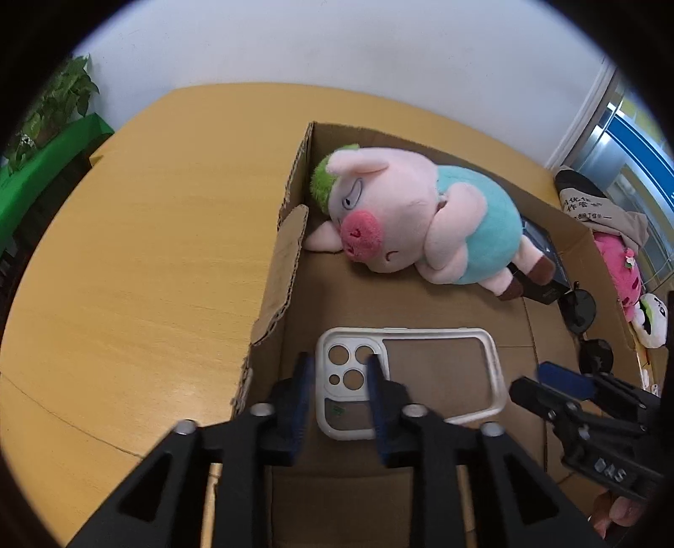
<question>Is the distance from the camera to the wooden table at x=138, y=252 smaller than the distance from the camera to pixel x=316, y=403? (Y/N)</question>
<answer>N</answer>
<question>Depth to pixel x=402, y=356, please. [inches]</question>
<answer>7.2 in</answer>
